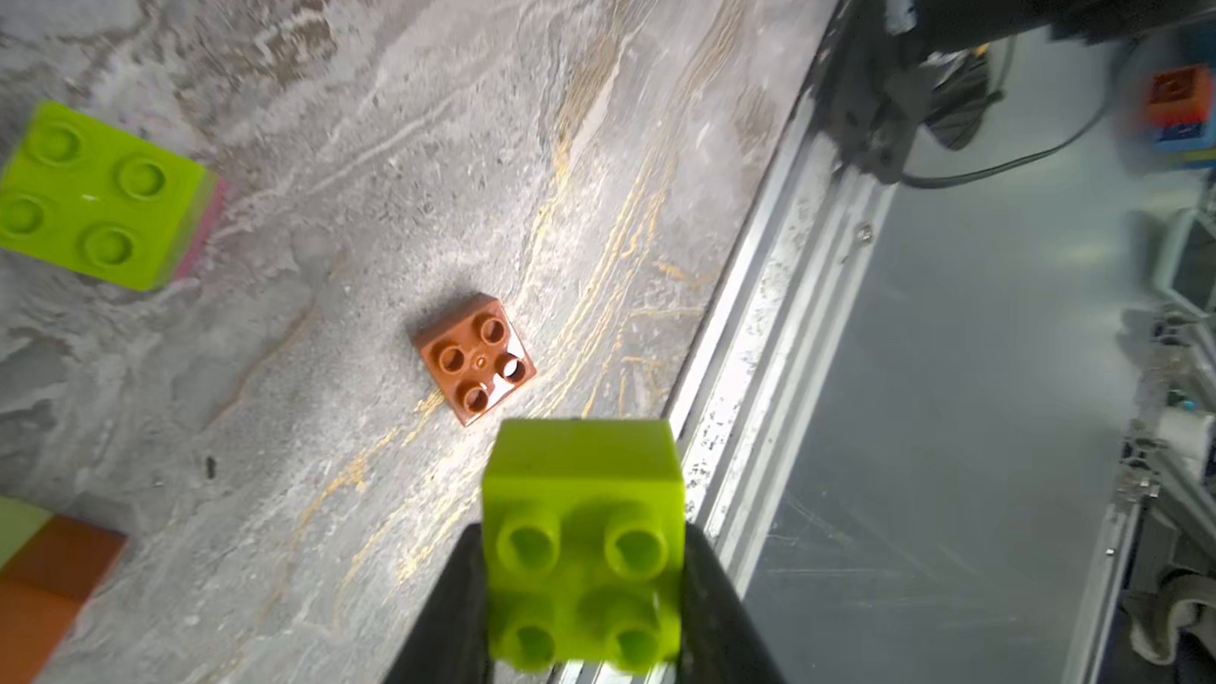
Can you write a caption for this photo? A gripper holds a toy brick over a marbled tabletop.
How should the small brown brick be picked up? Grip it by two opposite sides.
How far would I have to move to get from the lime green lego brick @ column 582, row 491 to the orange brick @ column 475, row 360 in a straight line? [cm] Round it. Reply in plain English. They're about 11 centimeters apart.
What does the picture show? A dark gripper holds a lime green toy brick above a grey marbled surface with other colourful toy bricks on it, beside a metal-framed edge.
